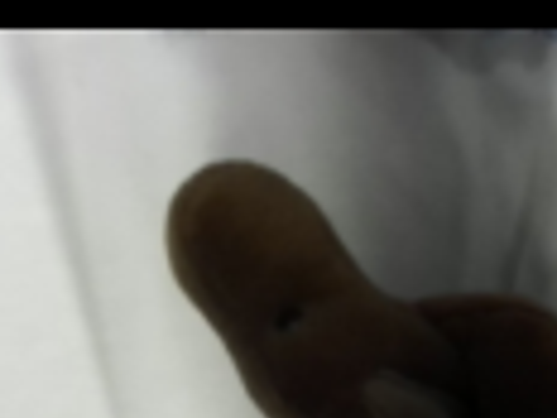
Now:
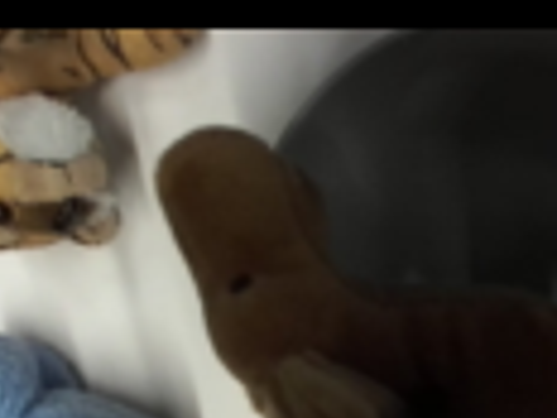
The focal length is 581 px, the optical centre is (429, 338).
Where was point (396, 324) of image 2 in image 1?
moved
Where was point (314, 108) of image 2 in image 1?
out of view
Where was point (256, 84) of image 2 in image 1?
out of view
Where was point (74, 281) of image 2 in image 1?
out of view
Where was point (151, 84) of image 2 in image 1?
out of view
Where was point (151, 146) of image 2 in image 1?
out of view
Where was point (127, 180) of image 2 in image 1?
out of view
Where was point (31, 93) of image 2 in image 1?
out of view
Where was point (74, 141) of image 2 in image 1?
out of view
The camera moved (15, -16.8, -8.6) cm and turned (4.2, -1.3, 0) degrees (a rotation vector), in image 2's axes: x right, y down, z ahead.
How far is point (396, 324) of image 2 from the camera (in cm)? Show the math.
Same point in image 1: it moved, so can't triangulate
Depth ~ 13.8 cm
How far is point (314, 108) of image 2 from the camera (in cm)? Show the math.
Same point in image 1: out of view, so can't triangulate
Depth ~ 18.3 cm
